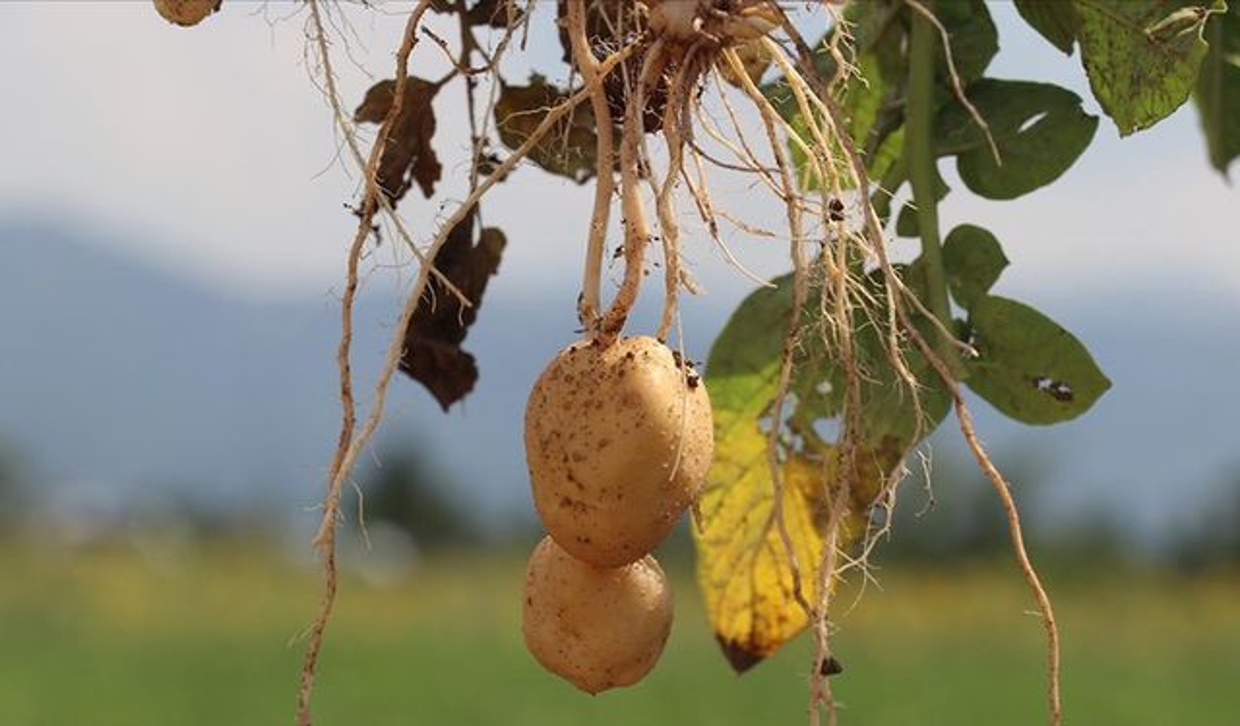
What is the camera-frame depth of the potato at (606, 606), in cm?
109.4
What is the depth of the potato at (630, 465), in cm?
104.9
